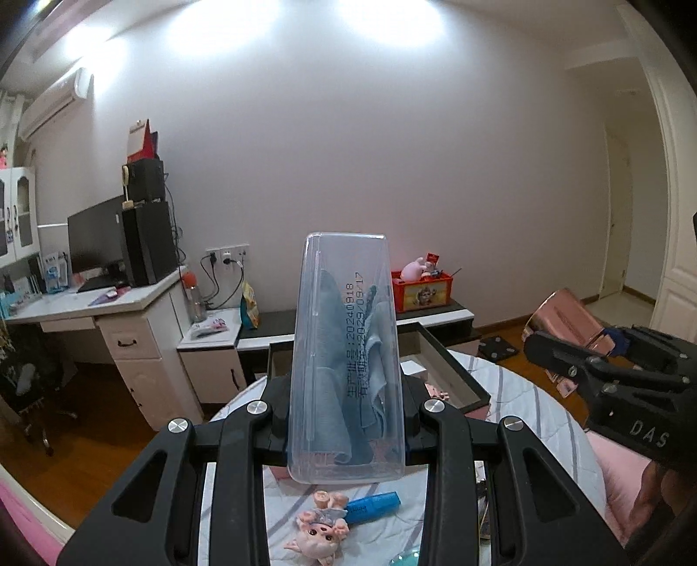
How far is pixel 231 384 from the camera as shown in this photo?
113.8 centimetres

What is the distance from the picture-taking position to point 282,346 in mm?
447

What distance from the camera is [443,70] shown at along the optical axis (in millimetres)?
1173

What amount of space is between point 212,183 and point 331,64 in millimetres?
922

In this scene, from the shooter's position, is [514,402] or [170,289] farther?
[170,289]

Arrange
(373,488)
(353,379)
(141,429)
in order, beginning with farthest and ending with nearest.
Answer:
(141,429) > (373,488) > (353,379)

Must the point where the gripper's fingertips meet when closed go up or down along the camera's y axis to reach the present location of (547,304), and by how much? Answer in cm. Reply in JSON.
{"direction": "up", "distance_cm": 2.4}

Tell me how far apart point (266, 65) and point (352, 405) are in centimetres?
160.8

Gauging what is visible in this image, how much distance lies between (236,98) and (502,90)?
5.702 feet

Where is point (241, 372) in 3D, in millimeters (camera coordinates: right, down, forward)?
(-458, 391, 1121)

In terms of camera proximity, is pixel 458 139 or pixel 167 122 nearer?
pixel 167 122

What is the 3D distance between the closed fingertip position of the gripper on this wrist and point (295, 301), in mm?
1357

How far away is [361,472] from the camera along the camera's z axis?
0.064m

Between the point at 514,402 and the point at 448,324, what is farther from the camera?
the point at 448,324

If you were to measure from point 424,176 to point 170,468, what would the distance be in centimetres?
157.2

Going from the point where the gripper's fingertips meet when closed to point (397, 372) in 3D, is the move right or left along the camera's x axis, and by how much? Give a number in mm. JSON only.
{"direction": "right", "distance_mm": 18}

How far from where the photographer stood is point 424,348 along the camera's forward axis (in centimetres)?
46.5

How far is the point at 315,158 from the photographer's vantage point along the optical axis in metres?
1.251

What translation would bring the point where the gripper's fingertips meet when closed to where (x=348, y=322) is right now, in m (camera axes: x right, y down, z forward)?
(0.002, -0.023, -0.044)

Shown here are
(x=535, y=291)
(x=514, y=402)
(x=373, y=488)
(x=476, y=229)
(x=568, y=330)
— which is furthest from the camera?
(x=535, y=291)

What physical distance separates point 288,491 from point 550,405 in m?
0.389

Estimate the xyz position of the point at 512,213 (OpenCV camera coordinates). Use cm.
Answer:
(118.4, -50.3, 154.3)

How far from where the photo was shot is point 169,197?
1164mm

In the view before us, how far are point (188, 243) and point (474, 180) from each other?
67.18 inches

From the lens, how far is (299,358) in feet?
0.264

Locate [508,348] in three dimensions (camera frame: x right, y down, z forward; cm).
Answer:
(112.5, 42.3, 152.6)

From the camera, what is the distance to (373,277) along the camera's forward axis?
0.094 meters
